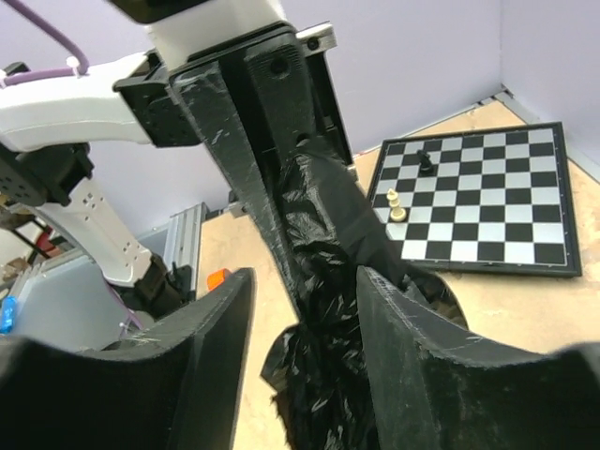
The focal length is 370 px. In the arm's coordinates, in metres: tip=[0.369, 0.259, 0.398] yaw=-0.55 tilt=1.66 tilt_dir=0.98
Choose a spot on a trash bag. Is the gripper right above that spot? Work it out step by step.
Trash bag: at (315, 369)
Going straight down, the gripper lands at: (313, 290)
Offset right in the image ≈ -0.008 m
Offset up in the image ≈ -0.024 m
Image right, in the arm's axes = (cos(yaw), sin(yaw)) = (cos(-0.55), sin(-0.55)) = (0.853, -0.523)
Image up, in the arm's axes = (-sin(yaw), cos(yaw)) = (0.523, 0.853)
Move = offset right × image right + offset up × image up = -0.008 × (0.853, -0.523) + (-0.024) × (0.523, 0.853) = (-0.019, -0.016) m
Target = tip + move = (0.369, 0.259) + (-0.019, -0.016) = (0.350, 0.243) m
Length of the move = √((-0.019)² + (-0.016)²) = 0.025 m
Lined up (within 0.02 m)? 0.025 ≥ 0.02, so no
